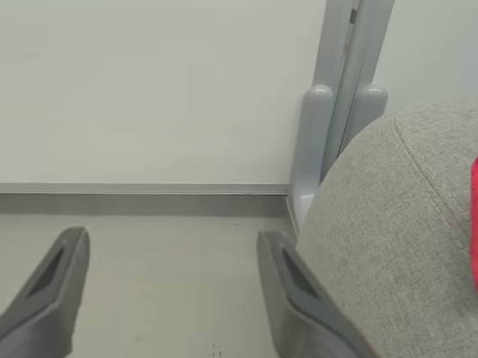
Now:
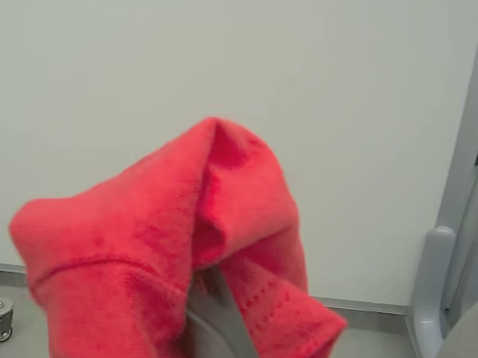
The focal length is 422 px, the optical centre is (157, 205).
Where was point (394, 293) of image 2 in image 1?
[272, 172]
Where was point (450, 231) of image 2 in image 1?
[329, 91]
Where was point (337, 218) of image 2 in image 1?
[204, 84]
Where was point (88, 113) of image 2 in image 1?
out of view
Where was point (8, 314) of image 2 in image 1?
out of view
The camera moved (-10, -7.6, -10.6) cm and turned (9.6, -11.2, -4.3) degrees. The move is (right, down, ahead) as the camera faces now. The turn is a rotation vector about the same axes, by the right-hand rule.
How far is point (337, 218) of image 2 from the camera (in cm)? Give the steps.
Match in image 1: (204, 84)
Lens distortion: small
Without the rotation = (204, 84) rotated by (-9.6, 11.2, 4.3) degrees = (294, 161)
Parallax in y = 161 − 218 = -57 px
Pixels from centre = 161 − 205 = -44 px
Depth = (focal length × move down − pixels from centre × move ahead) ÷ parallax = (422 × (-7.6) − (-44) × (-10.6)) ÷ (-57) = (-3207.2 − 466.4) ÷ (-57) = -3673.6 ÷ (-57) = 64.4 cm
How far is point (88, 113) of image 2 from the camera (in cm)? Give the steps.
Match in image 1: out of view, so can't triangulate
Estimated depth ≈ 67.3 cm
